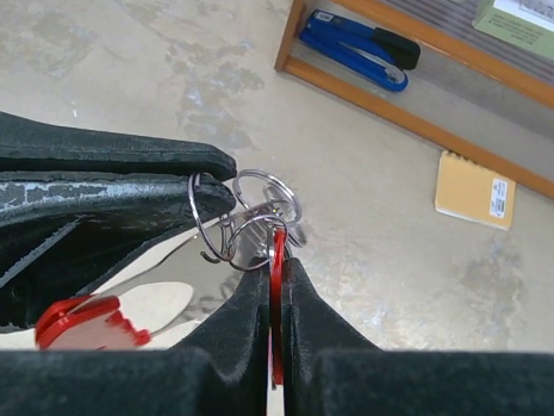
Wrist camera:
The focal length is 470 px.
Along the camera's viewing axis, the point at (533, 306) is 568 millimetres out.
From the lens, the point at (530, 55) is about 490 millimetres away.
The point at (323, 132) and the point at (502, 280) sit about 287 millimetres from each other.
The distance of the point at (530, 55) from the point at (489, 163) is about 152 millimetres.
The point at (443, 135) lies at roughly 601 millimetres from the camera.
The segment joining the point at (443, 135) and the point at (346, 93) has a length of 137 millimetres.
